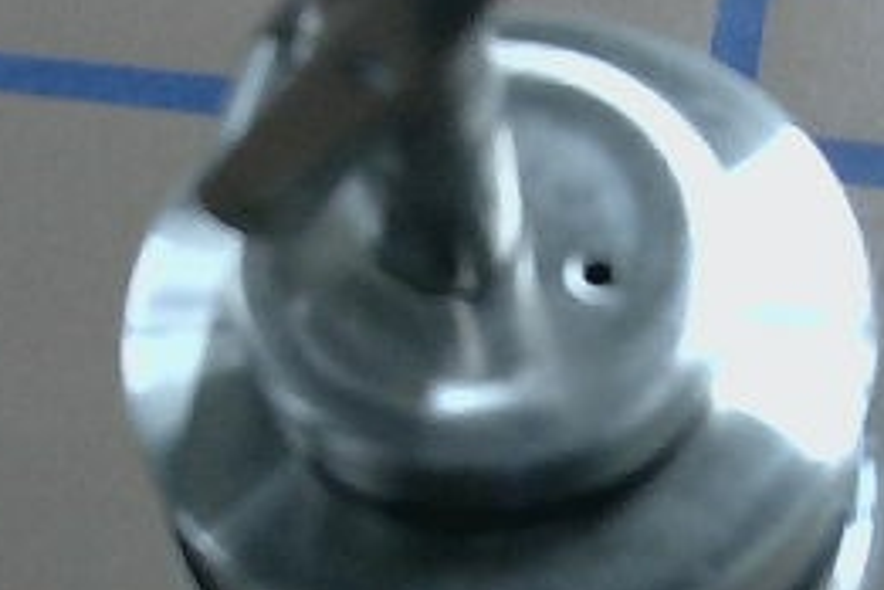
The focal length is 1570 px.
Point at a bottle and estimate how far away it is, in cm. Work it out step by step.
Pixel: (499, 350)
Edge pixels: (123, 378), (872, 378)
Size in pixels = 872 - 123 = 749 px
Real size ~ 5.1 cm
Depth = focal length * real size / size in pixels = 1570 * 5.1 / 749 = 10.7 cm
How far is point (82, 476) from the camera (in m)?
0.294
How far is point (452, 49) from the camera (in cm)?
8.1
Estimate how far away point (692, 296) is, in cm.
9.9
